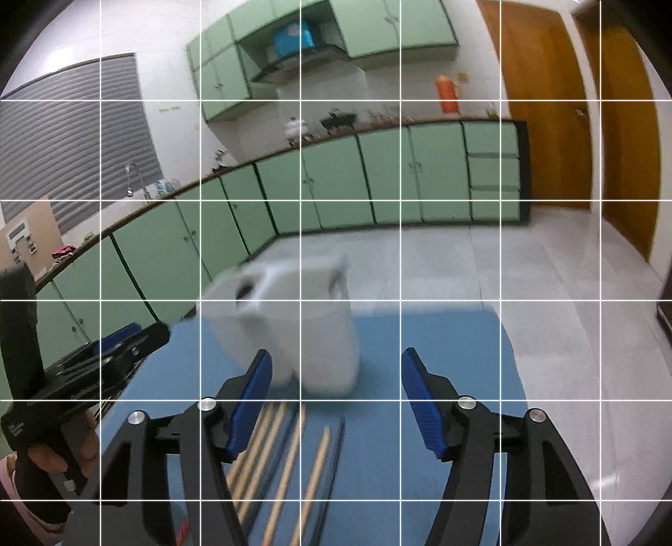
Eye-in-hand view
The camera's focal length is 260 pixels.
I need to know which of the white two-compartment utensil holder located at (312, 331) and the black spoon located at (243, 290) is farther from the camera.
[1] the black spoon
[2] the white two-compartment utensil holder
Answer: 1
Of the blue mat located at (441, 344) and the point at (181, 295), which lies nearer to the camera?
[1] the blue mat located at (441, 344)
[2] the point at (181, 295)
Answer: 1
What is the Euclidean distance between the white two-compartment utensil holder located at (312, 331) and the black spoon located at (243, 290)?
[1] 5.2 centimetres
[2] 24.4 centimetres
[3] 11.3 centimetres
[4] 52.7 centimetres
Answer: 3
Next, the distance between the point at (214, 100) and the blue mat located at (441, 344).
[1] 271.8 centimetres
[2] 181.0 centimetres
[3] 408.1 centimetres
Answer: 1
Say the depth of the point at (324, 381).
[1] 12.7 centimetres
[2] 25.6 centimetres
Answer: 2
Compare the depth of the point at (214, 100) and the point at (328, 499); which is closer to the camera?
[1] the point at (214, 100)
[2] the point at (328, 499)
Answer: 2
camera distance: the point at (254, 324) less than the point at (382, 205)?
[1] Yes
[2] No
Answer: 1
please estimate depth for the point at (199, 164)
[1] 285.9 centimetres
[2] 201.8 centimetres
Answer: 2
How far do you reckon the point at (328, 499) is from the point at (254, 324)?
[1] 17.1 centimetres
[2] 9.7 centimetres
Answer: 1
